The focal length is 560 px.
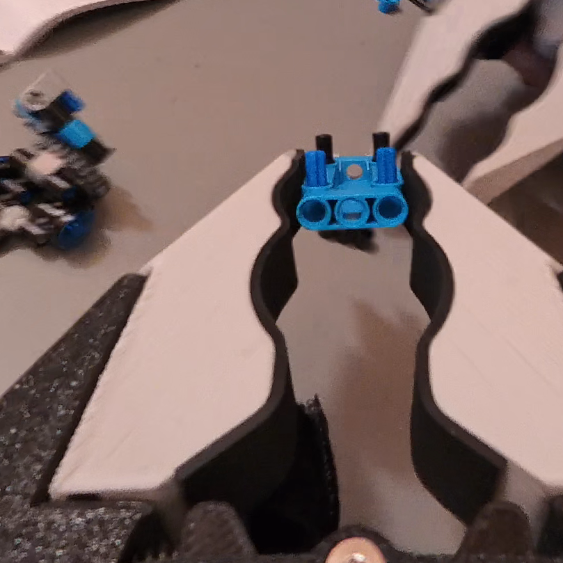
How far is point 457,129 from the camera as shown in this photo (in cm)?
28.6

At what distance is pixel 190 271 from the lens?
9.7cm

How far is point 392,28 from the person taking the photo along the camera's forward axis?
0.325 metres

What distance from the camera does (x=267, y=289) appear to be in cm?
9.9

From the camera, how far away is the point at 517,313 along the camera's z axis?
3.25 inches

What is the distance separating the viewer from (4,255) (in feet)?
0.670

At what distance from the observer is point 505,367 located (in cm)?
7.5

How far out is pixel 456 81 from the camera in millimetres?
203

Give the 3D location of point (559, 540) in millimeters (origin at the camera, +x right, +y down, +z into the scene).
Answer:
(32, 29, 63)

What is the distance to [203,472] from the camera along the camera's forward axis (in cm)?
7.0
